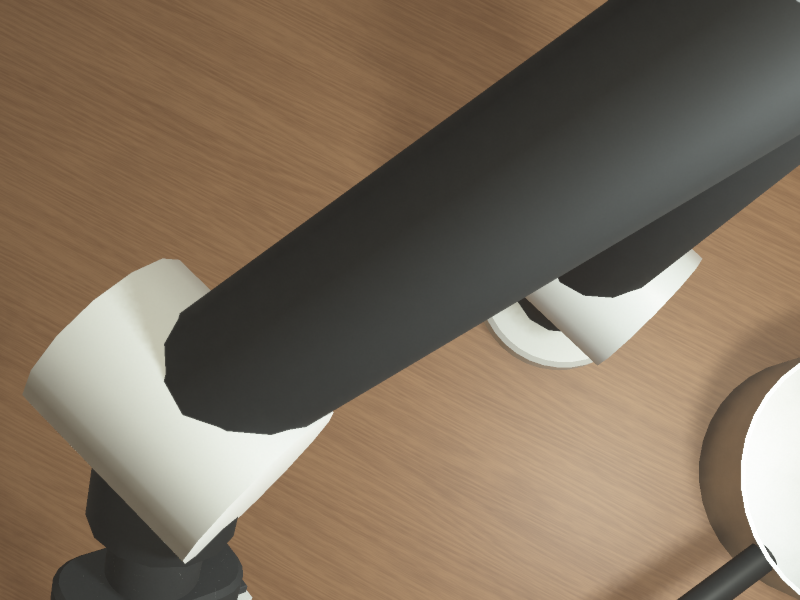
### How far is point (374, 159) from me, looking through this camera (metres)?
around 0.873 metres

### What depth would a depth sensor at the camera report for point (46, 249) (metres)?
around 0.863 metres

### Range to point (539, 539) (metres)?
around 0.827 metres

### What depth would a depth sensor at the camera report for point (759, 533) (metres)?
around 0.822 metres

